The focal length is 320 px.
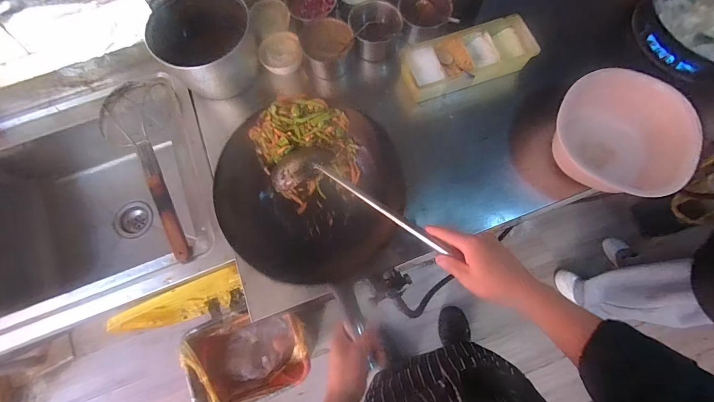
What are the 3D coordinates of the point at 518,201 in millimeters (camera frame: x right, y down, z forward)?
(355, 1, 713)

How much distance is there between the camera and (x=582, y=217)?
1.441 metres

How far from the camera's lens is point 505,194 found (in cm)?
71.7

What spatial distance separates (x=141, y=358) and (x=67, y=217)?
68.9 cm

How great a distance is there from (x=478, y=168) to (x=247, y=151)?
50.7 cm

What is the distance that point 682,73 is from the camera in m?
0.809

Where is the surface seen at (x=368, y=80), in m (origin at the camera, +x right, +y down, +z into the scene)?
(0.031, -0.333, 0.894)

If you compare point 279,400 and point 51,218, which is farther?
point 279,400

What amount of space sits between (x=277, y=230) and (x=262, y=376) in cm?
63.4

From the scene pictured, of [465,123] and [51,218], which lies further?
[51,218]

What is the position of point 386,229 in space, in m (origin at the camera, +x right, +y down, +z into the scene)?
(0.062, 0.059, 0.675)

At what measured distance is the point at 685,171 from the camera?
0.651m

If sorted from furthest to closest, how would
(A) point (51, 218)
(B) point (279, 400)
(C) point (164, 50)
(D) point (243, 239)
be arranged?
(B) point (279, 400), (A) point (51, 218), (C) point (164, 50), (D) point (243, 239)

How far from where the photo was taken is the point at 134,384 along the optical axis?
1.332m

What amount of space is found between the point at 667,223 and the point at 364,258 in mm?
1565

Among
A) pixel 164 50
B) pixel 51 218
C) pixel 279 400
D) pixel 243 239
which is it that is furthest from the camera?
pixel 279 400

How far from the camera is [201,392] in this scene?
92.9cm

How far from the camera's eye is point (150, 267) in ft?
2.381

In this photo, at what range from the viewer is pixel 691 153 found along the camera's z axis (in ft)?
2.100

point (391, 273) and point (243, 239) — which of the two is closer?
point (243, 239)

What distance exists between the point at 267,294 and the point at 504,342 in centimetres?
111.5

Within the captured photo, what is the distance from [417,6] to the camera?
2.724ft

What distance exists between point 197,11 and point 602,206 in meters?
1.698
